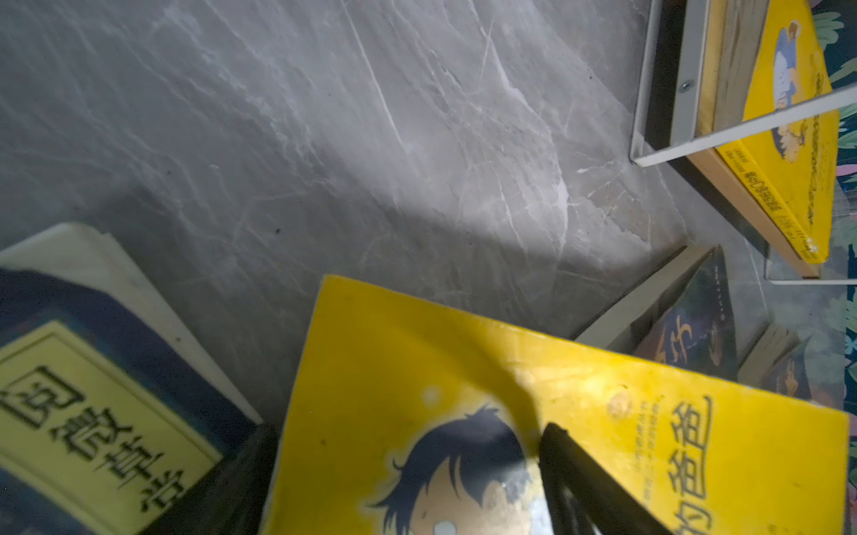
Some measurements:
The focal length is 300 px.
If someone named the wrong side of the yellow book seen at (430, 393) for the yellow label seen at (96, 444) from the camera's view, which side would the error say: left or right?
right
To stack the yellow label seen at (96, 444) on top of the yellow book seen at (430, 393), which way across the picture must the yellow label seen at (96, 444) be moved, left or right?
right
